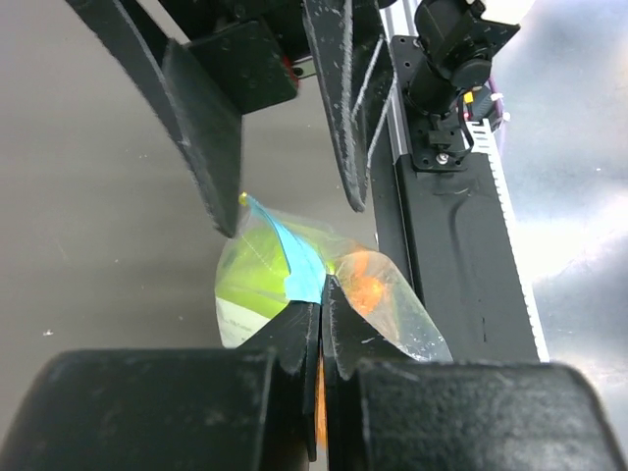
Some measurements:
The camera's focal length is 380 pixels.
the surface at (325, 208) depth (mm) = 404
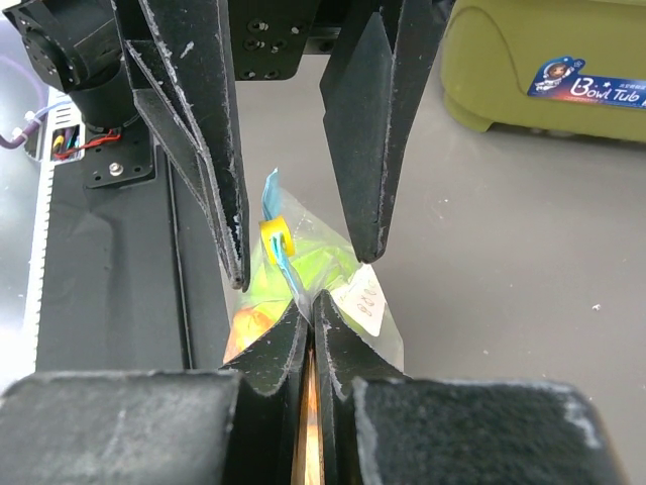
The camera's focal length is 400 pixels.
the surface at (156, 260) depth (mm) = 359
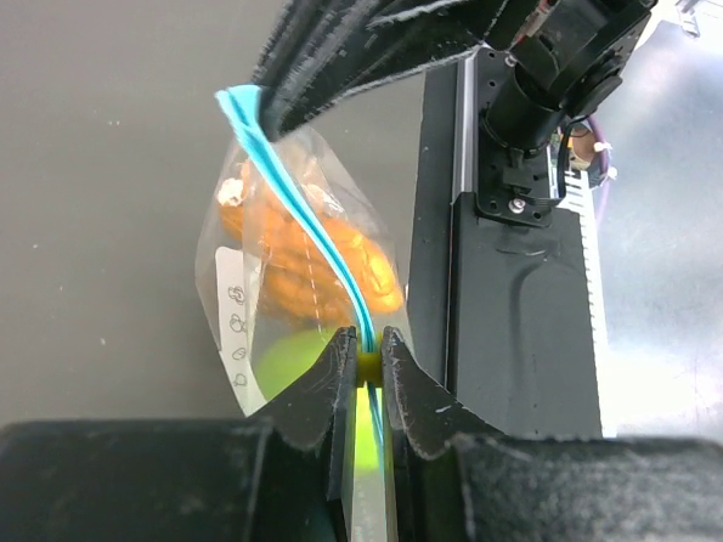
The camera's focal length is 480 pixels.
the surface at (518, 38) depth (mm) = 153
